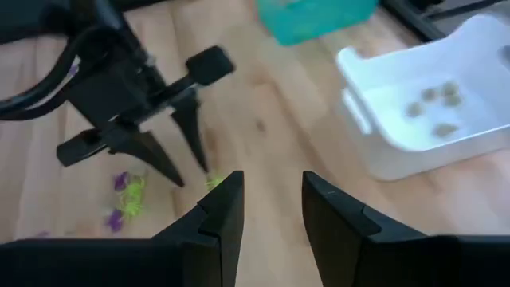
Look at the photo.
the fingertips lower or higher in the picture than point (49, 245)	higher
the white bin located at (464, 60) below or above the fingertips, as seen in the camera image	above
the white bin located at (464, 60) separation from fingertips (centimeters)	35.5
